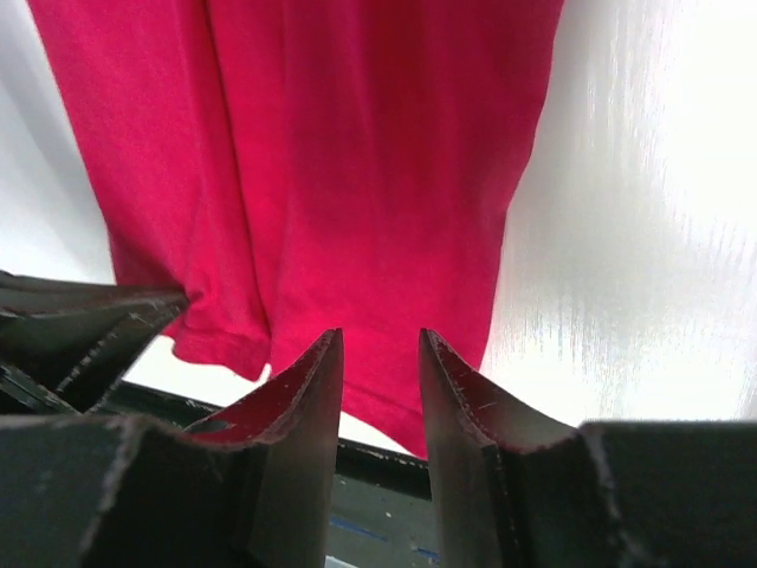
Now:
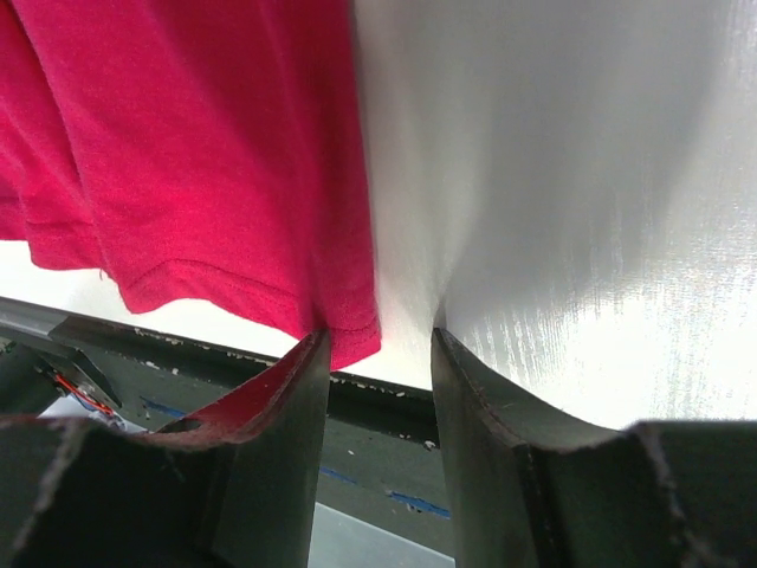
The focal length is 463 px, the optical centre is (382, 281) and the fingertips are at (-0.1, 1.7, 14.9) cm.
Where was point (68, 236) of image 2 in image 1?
[209, 339]
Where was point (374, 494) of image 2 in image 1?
[400, 549]
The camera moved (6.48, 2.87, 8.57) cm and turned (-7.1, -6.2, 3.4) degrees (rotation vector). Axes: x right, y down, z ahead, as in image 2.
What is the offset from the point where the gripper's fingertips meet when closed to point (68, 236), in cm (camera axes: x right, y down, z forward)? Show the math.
Match in image 1: (209, 339)
Lens distortion: small
Corrected for the turn = (209, 339) rotated by (7.1, 6.2, -3.4) degrees = (267, 289)
Shift in x = 267 - 68 = 199 px
Pixels from centre = 267 - 382 = -115 px
Depth = (focal length * move right - pixels from centre * move ahead) / shift = (463 * 6.48 - (-115) * 8.57) / 199 = (3000.24 - (-985.55)) / 199 = 3985.79 / 199 = 20.0 cm
Right of the camera ~ -13.7 cm
Down from the camera ~ -1.9 cm
Offset = (right, down, depth) - fingertips = (-13.7, -1.9, 20.0) - (-0.1, 1.7, 14.9) = (-13.6, -3.6, 5.1) cm
Would the fingertips close on that exact spot? no
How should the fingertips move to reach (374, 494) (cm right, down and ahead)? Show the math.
Match in image 1: (400, 549)
Lens distortion: small
Corrected for the turn = (400, 549) rotated by (7.1, 6.2, -3.4) degrees = (462, 477)
Shift in x = 462 - 374 = 88 px
Pixels from centre = 462 - 382 = 80 px
Depth = (focal length * move right - pixels from centre * move ahead) / shift = (463 * 6.48 - 80 * 8.57) / 88 = (3000.24 - 685.6) / 88 = 2314.64 / 88 = 26.3 cm
Right of the camera ~ -0.5 cm
Down from the camera ~ 12.2 cm
Offset = (right, down, depth) - fingertips = (-0.5, 12.2, 26.3) - (-0.1, 1.7, 14.9) = (-0.4, 10.5, 11.4) cm
Would the fingertips close on that exact spot? no
